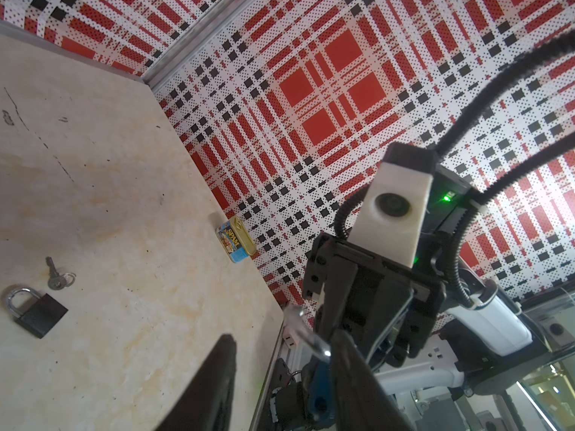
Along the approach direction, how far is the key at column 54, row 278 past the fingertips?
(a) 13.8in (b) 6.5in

b

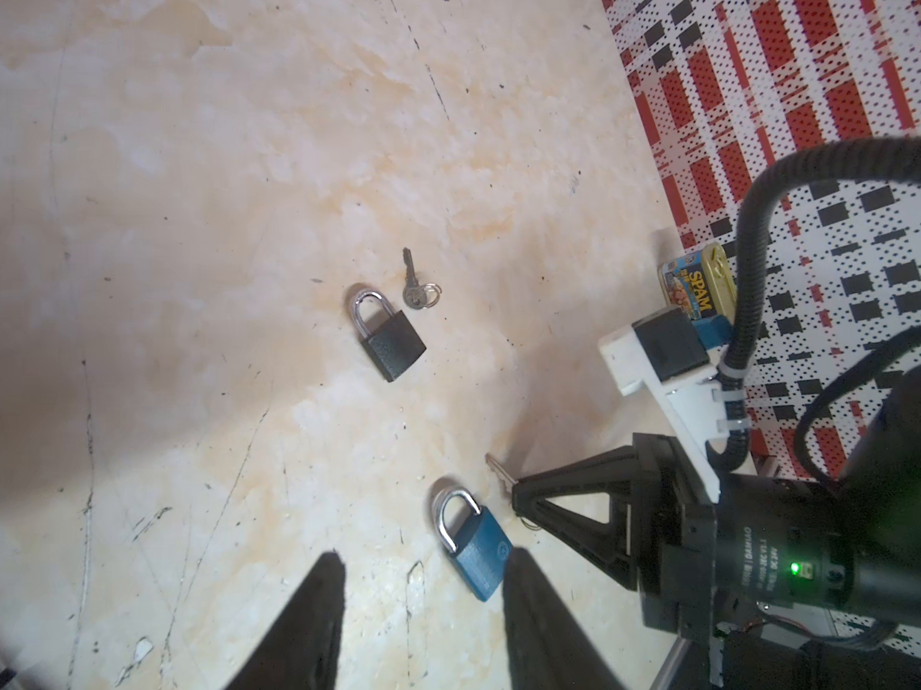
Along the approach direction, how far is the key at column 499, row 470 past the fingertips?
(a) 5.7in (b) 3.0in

a

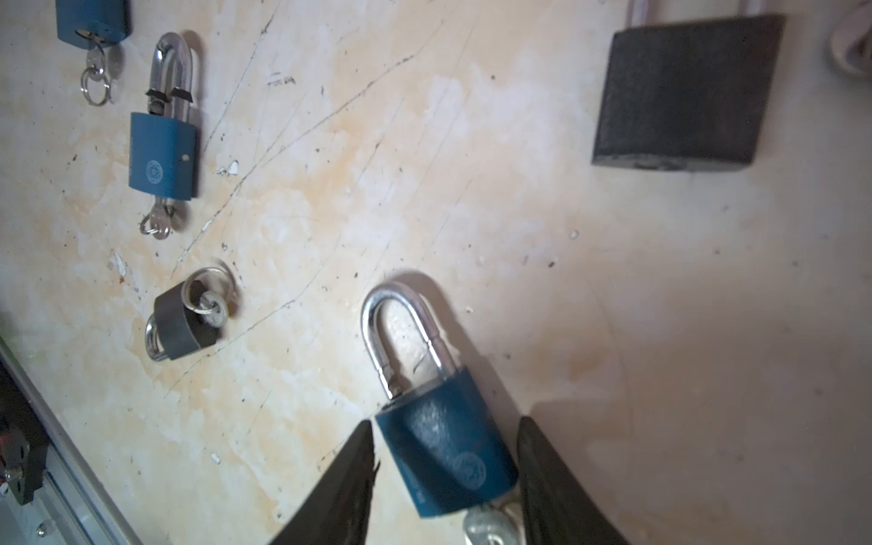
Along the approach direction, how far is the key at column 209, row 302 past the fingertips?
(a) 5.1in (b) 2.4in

b

